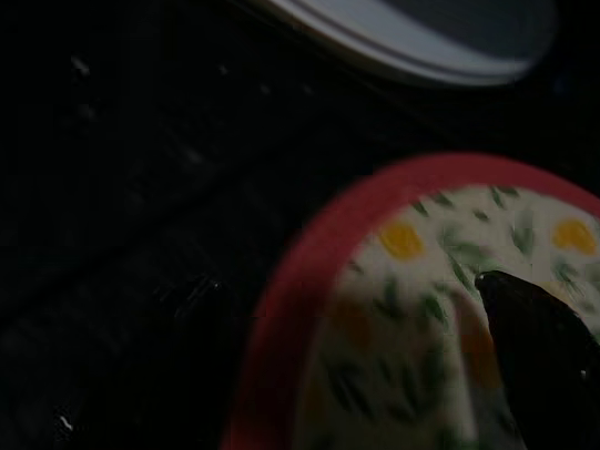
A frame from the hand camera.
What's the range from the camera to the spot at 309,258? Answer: roughly 125 mm
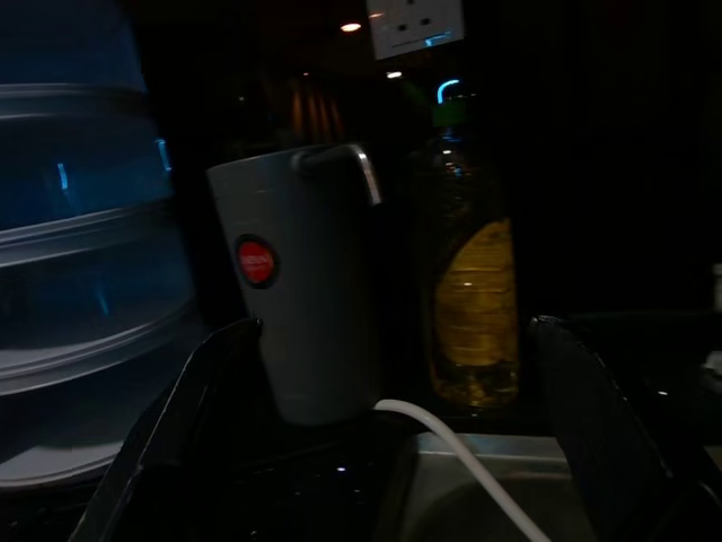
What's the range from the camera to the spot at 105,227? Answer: roughly 356 mm
